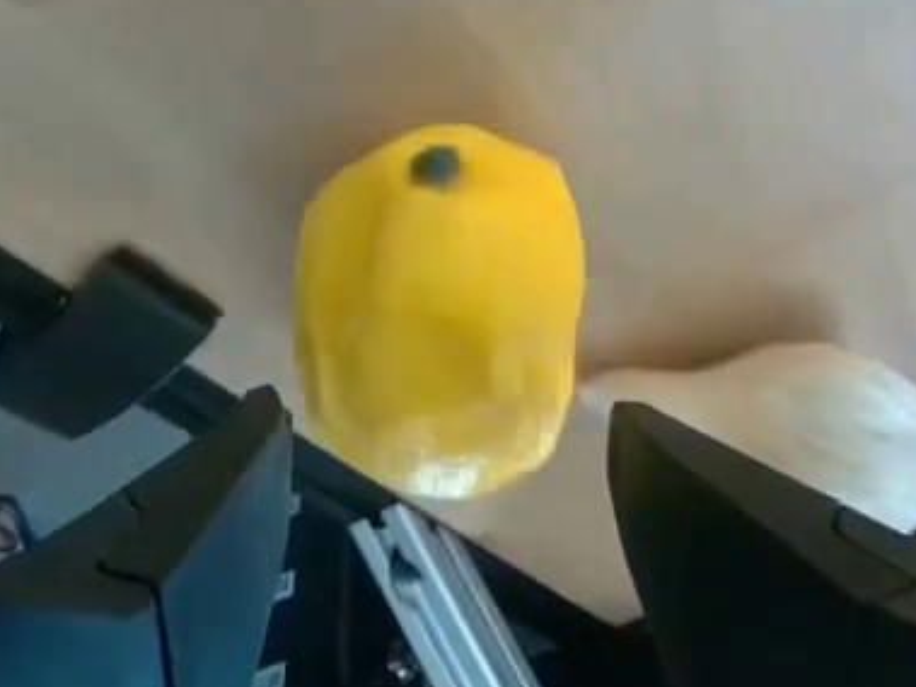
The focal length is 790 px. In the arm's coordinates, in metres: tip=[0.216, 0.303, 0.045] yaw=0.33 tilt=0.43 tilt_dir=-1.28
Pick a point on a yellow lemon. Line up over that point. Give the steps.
Yellow lemon: at (438, 306)
Going straight down, the gripper lands at: (463, 422)
Gap right in the image ≈ -0.005 m
Gap up in the image ≈ 0.017 m
Image right, in the arm's axes = (cos(yaw), sin(yaw)) = (cos(0.33), sin(0.33)) = (0.946, 0.324)
Image up, in the arm's axes = (-sin(yaw), cos(yaw)) = (-0.324, 0.946)
Move = gap right × image right + gap up × image up = -0.005 × (0.946, 0.324) + 0.017 × (-0.324, 0.946) = (-0.010, 0.014) m
New position = tip + move = (0.216, 0.303) + (-0.010, 0.014) = (0.206, 0.317) m
Length of the move = √((-0.010)² + 0.014²) = 0.017 m
Already lined up (within 0.02 m)? 0.017 < 0.02, so yes
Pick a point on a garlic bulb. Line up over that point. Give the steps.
Garlic bulb: at (791, 414)
Going straight down, the gripper lands at: (463, 422)
Gap right in the image ≈ 0.064 m
Gap up in the image ≈ -0.028 m
Image right, in the arm's axes = (cos(yaw), sin(yaw)) = (cos(0.33), sin(0.33)) = (0.946, 0.324)
Image up, in the arm's axes = (-sin(yaw), cos(yaw)) = (-0.324, 0.946)
Move = gap right × image right + gap up × image up = 0.064 × (0.946, 0.324) + (-0.028) × (-0.324, 0.946) = (0.070, -0.006) m
New position = tip + move = (0.216, 0.303) + (0.070, -0.006) = (0.286, 0.297) m
Length of the move = √(0.070² + (-0.006)²) = 0.070 m
Already lined up (within 0.02 m)? 0.070 ≥ 0.02, so no
